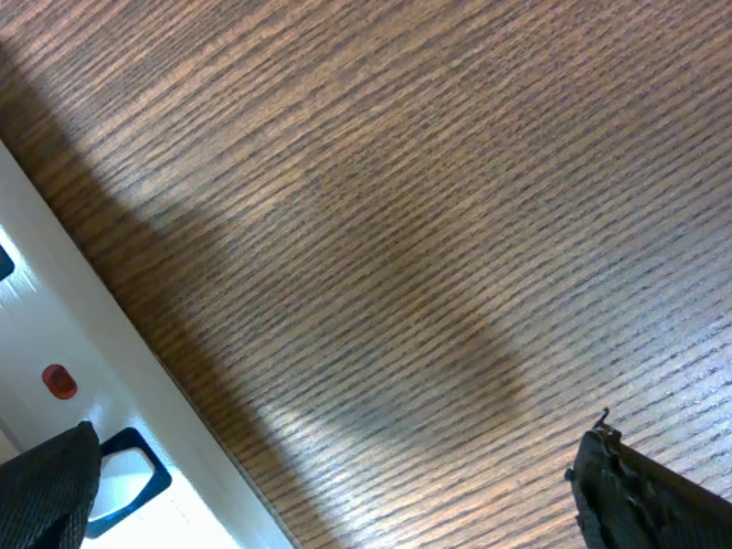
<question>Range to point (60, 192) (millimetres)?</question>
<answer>109</answer>
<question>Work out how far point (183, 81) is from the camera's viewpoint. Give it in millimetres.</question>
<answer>104</answer>
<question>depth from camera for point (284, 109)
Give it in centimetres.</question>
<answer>10.4</answer>
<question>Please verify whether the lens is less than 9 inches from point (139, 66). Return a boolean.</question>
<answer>True</answer>
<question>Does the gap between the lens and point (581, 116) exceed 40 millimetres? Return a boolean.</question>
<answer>True</answer>
